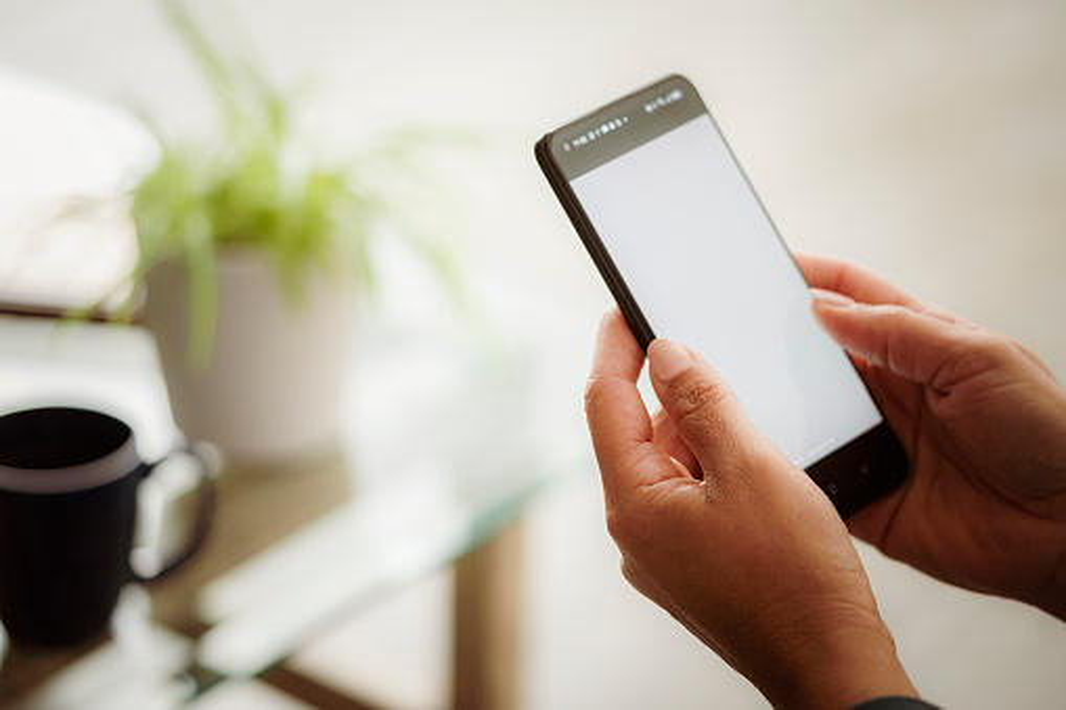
Estimate the distance between the camera and the mug handle. Answer in inches. -> 30.3
What's the camera's distance to the spot at pixel (156, 283)? Answer in inches. -> 29.8
How far back from the lens is the spot at pixel (945, 516)? Answer in inches. -> 31.7
Give the 3D distance separating the spot at pixel (204, 350) and the mug handle at pixel (202, 507). Answer in inches. -> 3.3
From the camera, how far is the spot at pixel (204, 350)? Answer in inches. -> 29.9
From the spot at pixel (945, 516), how far is the spot at pixel (962, 478)? Answer in inches. -> 1.0
Estimate the camera's range to the spot at pixel (962, 478). Answer in inches. -> 32.1
